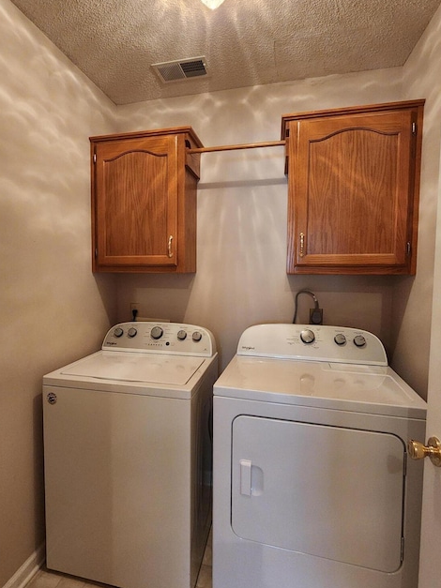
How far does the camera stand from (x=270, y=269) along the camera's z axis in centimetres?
201

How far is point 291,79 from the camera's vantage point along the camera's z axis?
75.3 inches

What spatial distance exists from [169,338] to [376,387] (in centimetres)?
107

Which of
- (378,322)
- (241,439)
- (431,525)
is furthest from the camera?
(378,322)

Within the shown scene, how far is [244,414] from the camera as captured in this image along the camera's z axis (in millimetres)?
1230

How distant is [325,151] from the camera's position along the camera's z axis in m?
1.60

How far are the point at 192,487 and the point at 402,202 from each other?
158 cm

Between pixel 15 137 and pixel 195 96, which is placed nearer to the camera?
pixel 15 137

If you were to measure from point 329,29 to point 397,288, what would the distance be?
4.38 feet

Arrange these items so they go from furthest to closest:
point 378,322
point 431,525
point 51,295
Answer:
point 378,322, point 51,295, point 431,525

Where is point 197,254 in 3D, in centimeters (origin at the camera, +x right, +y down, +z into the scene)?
(-16, -26, 208)

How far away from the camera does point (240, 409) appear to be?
123 cm

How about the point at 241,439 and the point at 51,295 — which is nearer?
the point at 241,439

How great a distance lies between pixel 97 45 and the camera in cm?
154

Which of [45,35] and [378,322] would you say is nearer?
[45,35]

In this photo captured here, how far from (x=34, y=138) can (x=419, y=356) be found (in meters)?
2.00

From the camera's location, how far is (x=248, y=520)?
125cm

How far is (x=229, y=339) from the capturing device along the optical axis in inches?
81.7

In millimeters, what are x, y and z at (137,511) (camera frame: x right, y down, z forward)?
(-358, 921, 1334)

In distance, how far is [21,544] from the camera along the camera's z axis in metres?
1.37

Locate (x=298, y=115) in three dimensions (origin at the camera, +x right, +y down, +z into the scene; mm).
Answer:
(384, -898, 1619)

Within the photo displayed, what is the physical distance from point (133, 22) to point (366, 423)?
1.94 m

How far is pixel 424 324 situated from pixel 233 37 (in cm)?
161
